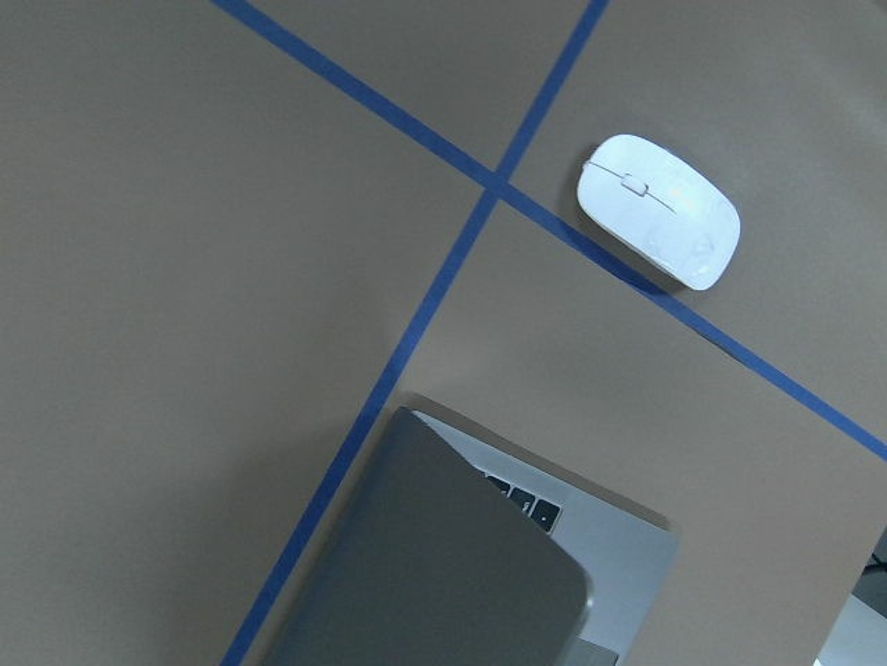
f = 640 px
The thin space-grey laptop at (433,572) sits 0.242 m from the camera.
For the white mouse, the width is 0.058 m.
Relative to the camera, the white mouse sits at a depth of 0.367 m.
